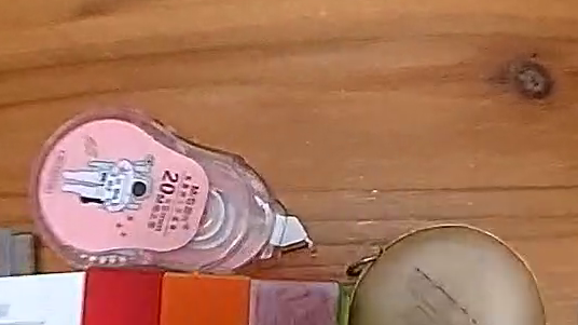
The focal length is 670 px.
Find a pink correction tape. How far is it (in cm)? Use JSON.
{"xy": [121, 191], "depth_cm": 17.6}
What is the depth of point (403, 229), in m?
0.180
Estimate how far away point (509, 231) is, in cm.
17.5
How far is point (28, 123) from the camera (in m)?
0.203
